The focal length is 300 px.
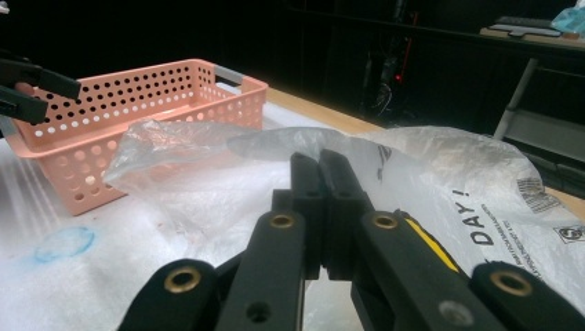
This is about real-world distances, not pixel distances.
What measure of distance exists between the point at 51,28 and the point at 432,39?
1101mm

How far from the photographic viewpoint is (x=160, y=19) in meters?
1.01

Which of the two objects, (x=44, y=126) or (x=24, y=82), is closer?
(x=24, y=82)

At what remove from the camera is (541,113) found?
4.369 ft

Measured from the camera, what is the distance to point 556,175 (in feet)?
4.63

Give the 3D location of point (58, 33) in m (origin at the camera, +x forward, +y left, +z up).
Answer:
(0.792, 0.621, 0.350)

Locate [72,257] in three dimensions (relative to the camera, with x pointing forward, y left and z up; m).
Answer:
(0.273, 0.202, -0.084)

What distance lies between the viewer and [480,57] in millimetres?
1483

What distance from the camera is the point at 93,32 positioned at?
2.805 ft

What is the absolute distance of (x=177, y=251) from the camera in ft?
0.92

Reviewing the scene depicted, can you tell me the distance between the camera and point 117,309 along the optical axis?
231 millimetres

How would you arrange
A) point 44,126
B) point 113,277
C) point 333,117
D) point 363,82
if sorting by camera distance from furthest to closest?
point 363,82, point 333,117, point 44,126, point 113,277

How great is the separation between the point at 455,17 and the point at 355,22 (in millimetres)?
956

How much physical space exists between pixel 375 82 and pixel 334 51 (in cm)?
53.8

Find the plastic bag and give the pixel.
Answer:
(442, 179)

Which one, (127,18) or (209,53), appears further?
(209,53)

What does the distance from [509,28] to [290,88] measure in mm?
947

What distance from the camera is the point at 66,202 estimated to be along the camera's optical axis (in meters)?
0.30
